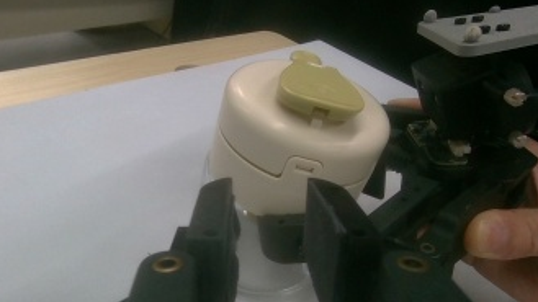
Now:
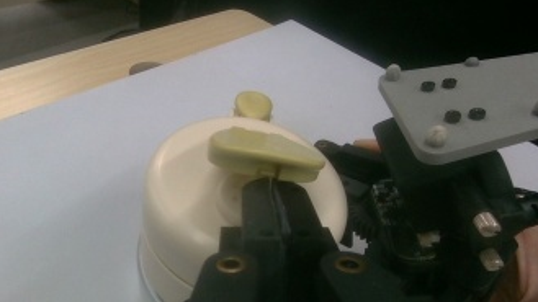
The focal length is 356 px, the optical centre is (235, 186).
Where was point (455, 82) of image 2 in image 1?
[483, 17]
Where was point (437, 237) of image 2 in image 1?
[468, 149]
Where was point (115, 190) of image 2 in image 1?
[166, 153]
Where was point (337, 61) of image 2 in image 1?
[362, 74]
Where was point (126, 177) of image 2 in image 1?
[176, 145]
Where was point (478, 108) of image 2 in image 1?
[504, 24]
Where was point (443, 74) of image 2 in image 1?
[472, 15]
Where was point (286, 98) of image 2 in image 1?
hidden
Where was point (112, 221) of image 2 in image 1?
[164, 176]
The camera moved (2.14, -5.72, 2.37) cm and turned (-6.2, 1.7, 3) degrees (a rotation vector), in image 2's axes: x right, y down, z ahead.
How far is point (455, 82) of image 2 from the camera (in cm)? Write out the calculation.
Match in image 1: (483, 17)
Lens distortion: small
Corrected for the turn = (483, 17) rotated by (6.2, -1.7, -3) degrees = (472, -42)
Disparity in y = -42 − 82 = -124 px
Pixels from centre = -42 − 186 = -228 px
Depth = (focal length × move down − pixels from centre × move ahead) / disparity = (356 × (-5.72) − (-228) × 2.37) / (-124) = (-2036.32 − (-540.36)) / (-124) = -1495.96 / (-124) = 12.1 cm
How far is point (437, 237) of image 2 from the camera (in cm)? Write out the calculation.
Match in image 1: (468, 149)
Lens distortion: small
Corrected for the turn = (468, 149) rotated by (6.2, -1.7, -3) degrees = (454, 99)
Disparity in y = 99 − 237 = -138 px
Pixels from centre = 99 − 186 = -87 px
Depth = (focal length × move down − pixels from centre × move ahead) / disparity = (356 × (-5.72) − (-87) × 2.37) / (-138) = (-2036.32 − (-206.19)) / (-138) = -1830.13 / (-138) = 13.3 cm
